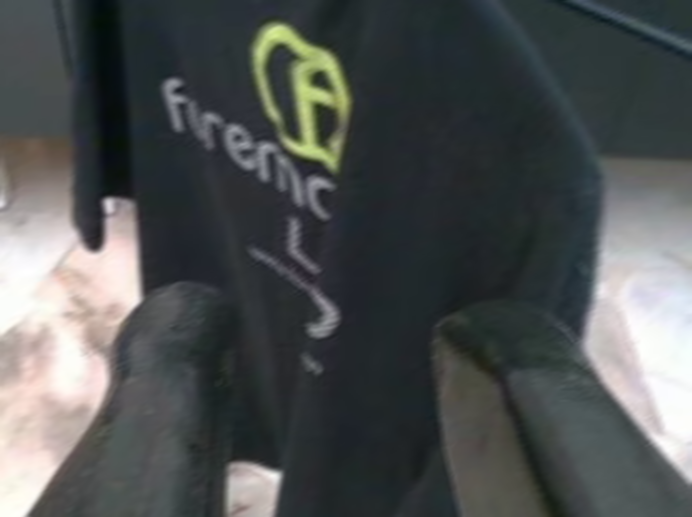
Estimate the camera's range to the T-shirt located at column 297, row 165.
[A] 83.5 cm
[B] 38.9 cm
[B] 38.9 cm
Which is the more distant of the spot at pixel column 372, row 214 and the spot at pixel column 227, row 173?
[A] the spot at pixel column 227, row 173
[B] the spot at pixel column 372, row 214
[A] the spot at pixel column 227, row 173
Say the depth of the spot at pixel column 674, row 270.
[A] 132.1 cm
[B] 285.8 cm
[A] 132.1 cm
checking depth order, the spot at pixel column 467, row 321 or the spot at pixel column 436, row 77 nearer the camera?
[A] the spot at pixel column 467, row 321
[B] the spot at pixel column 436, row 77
[A] the spot at pixel column 467, row 321
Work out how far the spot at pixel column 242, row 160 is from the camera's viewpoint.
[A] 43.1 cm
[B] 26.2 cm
[A] 43.1 cm
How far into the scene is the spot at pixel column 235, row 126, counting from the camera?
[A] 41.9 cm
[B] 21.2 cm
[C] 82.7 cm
[A] 41.9 cm
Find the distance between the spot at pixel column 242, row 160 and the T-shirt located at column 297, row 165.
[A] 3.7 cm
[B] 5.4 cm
[B] 5.4 cm
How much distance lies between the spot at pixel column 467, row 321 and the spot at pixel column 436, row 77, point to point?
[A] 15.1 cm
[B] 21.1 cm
[B] 21.1 cm
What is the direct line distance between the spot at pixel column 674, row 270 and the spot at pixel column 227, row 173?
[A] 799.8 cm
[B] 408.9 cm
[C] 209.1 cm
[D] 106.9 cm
[D] 106.9 cm
